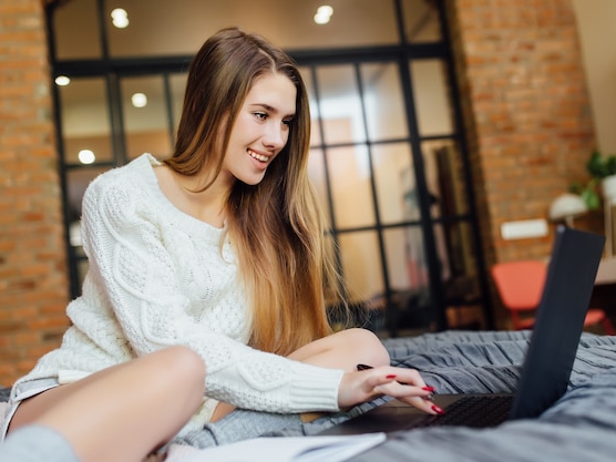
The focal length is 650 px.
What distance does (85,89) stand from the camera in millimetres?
4194

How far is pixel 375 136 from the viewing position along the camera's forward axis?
180 inches

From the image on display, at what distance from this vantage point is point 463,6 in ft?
14.7

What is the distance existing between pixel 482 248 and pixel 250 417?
3.72 meters

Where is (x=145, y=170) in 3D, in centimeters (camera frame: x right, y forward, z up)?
(-35, 138, 13)

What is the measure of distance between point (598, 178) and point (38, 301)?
11.4ft

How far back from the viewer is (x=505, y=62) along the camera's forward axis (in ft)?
14.8

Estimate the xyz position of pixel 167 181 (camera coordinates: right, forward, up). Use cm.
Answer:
(-31, 143, 11)

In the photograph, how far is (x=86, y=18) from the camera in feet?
13.9

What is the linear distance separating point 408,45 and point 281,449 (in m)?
4.24

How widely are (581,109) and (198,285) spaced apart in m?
4.00

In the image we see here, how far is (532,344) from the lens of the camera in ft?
2.49

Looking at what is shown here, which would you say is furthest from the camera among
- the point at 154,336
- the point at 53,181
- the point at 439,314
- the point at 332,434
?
the point at 439,314

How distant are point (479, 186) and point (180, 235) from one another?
3493mm

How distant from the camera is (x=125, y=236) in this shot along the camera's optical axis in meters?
1.22

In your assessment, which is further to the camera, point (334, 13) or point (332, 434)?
point (334, 13)

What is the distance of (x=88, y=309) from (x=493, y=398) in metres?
0.81

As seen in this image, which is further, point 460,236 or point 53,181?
point 460,236

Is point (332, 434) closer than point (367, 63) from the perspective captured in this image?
Yes

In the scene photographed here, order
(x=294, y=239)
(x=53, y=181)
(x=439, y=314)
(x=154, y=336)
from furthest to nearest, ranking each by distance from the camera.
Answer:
(x=439, y=314)
(x=53, y=181)
(x=294, y=239)
(x=154, y=336)

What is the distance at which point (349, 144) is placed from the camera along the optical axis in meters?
4.52

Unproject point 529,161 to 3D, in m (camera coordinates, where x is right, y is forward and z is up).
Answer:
(1.51, 4.45, 0.48)

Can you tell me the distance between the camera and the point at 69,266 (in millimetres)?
4018
